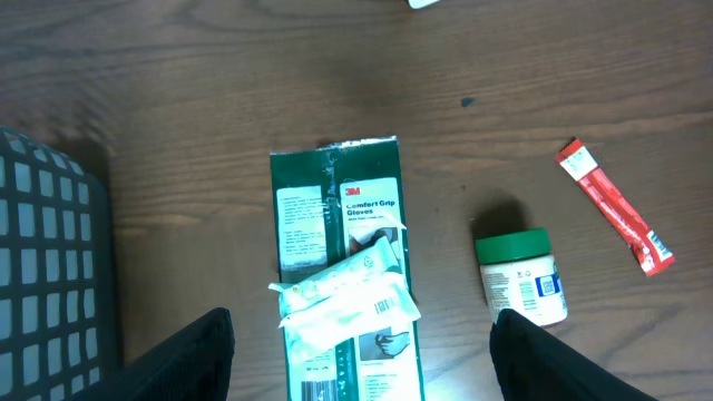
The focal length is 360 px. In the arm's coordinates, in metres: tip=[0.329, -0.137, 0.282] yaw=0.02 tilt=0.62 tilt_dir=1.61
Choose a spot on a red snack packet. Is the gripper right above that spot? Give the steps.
Red snack packet: pixel (575, 159)
Spot straight below the gripper: (362, 280)
Offset right in the image ≈ 0.227 m
Offset up in the image ≈ 0.126 m
Image right, in the arm's axes = (cos(yaw), sin(yaw)) = (cos(0.02), sin(0.02)) = (1.000, 0.020)
Image up, in the arm's axes = (-sin(yaw), cos(yaw)) = (-0.020, 1.000)
Move = offset right · image right + offset up · image up = 0.227 · (1.000, 0.020) + 0.126 · (-0.020, 1.000) = (0.224, 0.131) m
Goal = tip + move = (0.329, -0.137) + (0.224, 0.131) = (0.553, -0.006) m
Length of the move = √(0.224² + 0.131²) = 0.259 m
Lined up (within 0.02 m)? 0.259 ≥ 0.02, so no
